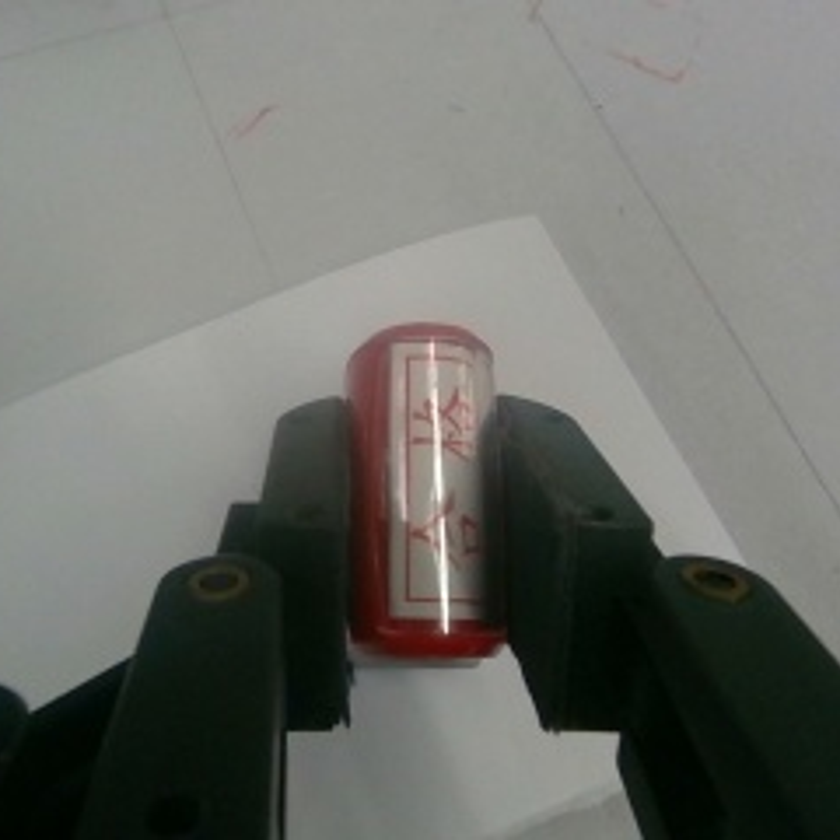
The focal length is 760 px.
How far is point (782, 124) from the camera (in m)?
0.19
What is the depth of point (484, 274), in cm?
17.2
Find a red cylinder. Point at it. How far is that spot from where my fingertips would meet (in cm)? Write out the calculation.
Where the fingertips would meet: pixel (412, 463), depth ≈ 11.2 cm
Red cylinder: pixel (428, 610), depth ≈ 8.6 cm
Forward = object depth - fingertip depth = 8.6 - 11.2 = -2.6 cm
Right of the fingertips ≈ 0.0 cm
Down from the fingertips ≈ 1.5 cm
Total distance = √(forward² + right² + down²) = √((-2.6)² + 0.0² + 1.5²) = 3.0 cm
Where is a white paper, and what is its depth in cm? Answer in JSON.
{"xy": [57, 498], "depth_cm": 15.0}
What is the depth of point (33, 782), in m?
0.06
